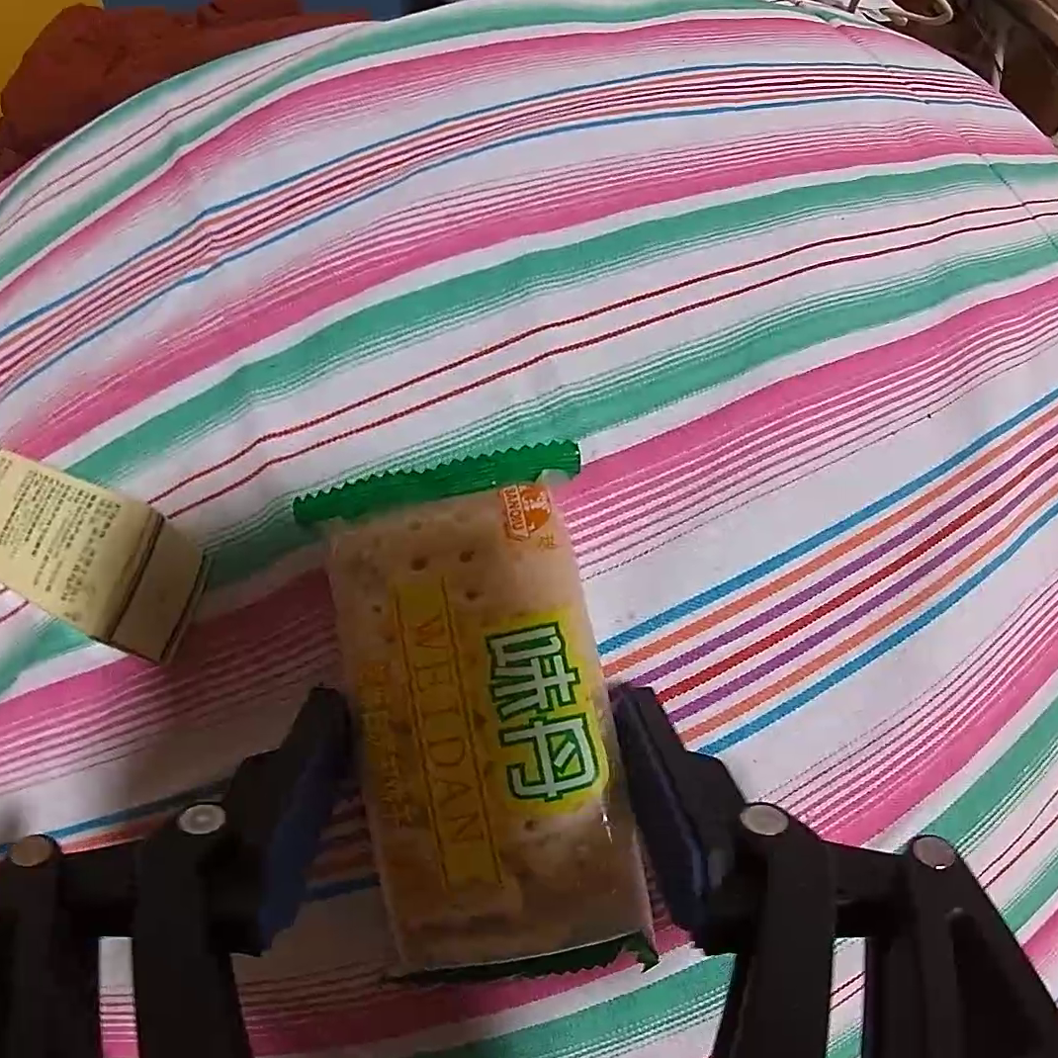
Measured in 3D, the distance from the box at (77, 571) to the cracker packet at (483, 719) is 88 mm.
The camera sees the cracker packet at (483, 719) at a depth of 103 mm.
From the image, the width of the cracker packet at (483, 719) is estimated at 45 mm.
